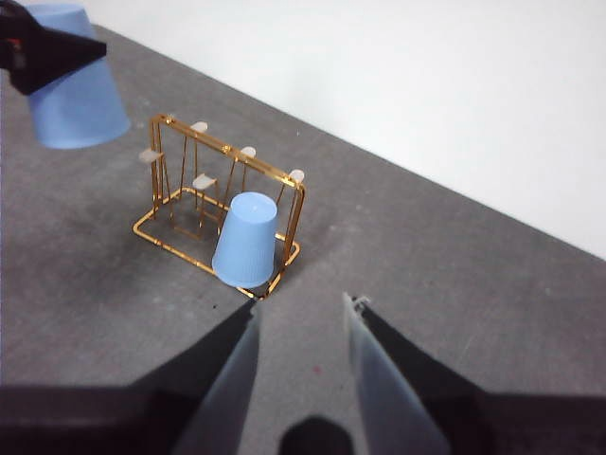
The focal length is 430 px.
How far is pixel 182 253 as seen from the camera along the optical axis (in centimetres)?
61.6

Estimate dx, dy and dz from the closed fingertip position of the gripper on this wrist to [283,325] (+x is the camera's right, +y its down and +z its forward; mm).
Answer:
(-37, 104, 449)

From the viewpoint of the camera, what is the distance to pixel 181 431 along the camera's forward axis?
2.63 inches

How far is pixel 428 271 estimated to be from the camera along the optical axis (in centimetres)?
70.4

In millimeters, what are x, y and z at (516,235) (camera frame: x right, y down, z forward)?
(398, 19, 829)

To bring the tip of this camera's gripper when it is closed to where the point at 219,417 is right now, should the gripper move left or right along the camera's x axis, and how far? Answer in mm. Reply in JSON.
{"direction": "left", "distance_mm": 19}

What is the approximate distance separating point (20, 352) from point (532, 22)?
835mm

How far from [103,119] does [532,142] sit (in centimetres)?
71.8

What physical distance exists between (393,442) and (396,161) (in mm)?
865

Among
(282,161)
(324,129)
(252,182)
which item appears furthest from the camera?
(324,129)

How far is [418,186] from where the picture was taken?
871mm

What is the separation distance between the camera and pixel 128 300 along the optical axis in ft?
1.79

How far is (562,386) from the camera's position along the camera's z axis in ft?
1.99

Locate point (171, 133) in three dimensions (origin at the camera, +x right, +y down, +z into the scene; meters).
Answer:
(-0.260, -0.174, 0.801)

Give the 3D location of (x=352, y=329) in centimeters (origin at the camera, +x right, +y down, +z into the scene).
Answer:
(1.2, 2.9, 12.0)

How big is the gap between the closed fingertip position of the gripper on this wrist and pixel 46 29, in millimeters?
321

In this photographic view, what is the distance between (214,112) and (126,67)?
0.743 ft

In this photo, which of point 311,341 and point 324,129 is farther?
point 324,129

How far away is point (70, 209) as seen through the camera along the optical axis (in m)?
0.62

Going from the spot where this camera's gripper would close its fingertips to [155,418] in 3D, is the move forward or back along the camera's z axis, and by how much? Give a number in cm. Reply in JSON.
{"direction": "back", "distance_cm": 6.7}

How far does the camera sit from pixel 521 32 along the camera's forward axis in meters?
0.69

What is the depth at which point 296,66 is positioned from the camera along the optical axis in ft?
2.93

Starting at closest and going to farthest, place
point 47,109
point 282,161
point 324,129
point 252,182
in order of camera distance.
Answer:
point 47,109, point 252,182, point 282,161, point 324,129

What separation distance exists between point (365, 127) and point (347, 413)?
59.1 centimetres

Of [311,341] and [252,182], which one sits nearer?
[311,341]

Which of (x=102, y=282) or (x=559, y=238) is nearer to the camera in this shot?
(x=102, y=282)

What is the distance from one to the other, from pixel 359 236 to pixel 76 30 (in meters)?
0.51
